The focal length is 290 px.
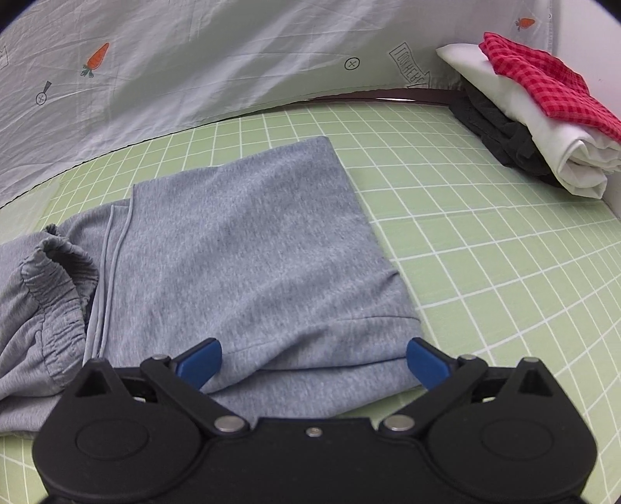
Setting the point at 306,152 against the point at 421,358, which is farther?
the point at 306,152

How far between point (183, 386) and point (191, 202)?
222 millimetres

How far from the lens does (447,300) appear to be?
20.6 centimetres

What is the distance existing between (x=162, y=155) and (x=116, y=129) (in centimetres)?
16.6

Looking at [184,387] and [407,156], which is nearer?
[184,387]

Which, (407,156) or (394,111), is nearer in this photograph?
(407,156)

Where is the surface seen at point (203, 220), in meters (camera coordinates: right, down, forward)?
(-0.098, -0.041, 0.233)

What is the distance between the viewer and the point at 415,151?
353 millimetres

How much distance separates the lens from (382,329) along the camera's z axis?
0.532ft

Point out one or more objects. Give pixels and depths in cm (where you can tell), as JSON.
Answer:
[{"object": "sweatpants", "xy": [252, 252], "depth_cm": 22.0}, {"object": "gathered waistband", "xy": [54, 279]}]

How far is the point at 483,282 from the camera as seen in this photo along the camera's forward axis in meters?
0.217

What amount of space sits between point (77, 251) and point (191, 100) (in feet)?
1.105

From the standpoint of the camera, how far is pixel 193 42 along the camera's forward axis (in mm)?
317

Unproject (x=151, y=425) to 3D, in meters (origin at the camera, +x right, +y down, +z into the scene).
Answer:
(-0.036, 0.034, 0.049)

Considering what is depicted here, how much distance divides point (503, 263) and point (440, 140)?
0.808 ft

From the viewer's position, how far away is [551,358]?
0.169m

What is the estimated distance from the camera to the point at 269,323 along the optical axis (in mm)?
176

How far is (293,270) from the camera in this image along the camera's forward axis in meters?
0.201
